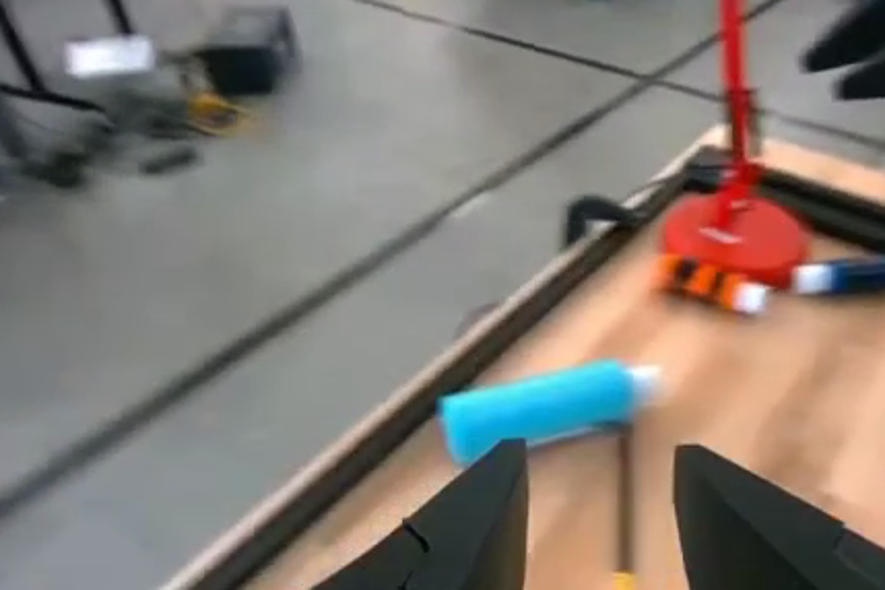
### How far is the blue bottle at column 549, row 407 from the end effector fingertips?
37.1 cm

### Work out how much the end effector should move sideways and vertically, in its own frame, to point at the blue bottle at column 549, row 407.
left: 0.5 cm; down: 14.5 cm

